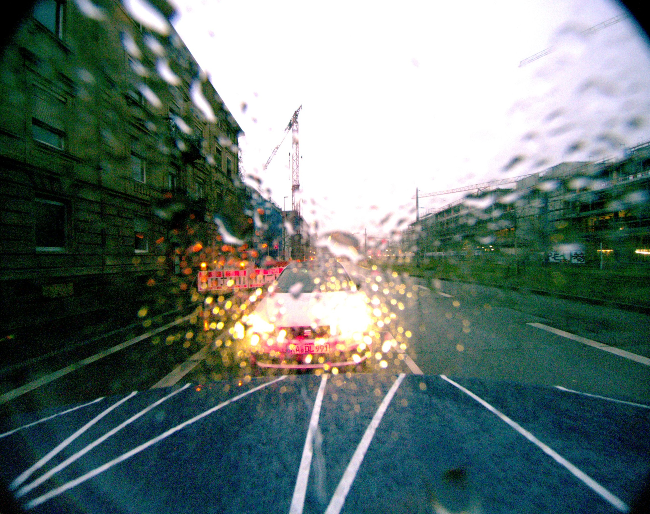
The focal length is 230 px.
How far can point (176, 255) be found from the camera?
1522 cm

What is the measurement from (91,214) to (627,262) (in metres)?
64.3

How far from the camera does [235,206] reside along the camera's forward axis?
2353 cm

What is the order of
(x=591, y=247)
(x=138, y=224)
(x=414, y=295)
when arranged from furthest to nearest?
(x=591, y=247)
(x=138, y=224)
(x=414, y=295)

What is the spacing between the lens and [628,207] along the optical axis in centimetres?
3515

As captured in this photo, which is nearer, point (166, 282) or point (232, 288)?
point (232, 288)

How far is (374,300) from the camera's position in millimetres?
8046

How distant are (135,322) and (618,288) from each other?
62.0 ft

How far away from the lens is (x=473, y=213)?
70778 millimetres

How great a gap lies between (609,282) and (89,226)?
25549 mm

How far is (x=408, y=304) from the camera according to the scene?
24.5 feet

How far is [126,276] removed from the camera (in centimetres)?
1049

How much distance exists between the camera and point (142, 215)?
38.0 feet

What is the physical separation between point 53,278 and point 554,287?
19693 mm

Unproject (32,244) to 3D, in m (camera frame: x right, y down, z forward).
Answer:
(-9.47, -0.48, 7.36)

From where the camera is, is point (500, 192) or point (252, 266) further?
point (500, 192)

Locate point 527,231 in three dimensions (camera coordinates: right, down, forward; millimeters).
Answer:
(47009, -6480, 53276)

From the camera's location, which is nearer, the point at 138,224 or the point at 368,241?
the point at 138,224

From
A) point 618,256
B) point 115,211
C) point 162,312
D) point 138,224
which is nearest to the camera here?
point 162,312

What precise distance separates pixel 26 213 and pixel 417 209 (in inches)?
1144

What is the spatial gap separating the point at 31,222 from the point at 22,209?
462mm

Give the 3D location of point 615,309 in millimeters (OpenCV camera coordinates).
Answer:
(7162, 1235, 5658)

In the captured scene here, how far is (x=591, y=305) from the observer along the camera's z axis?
620 centimetres
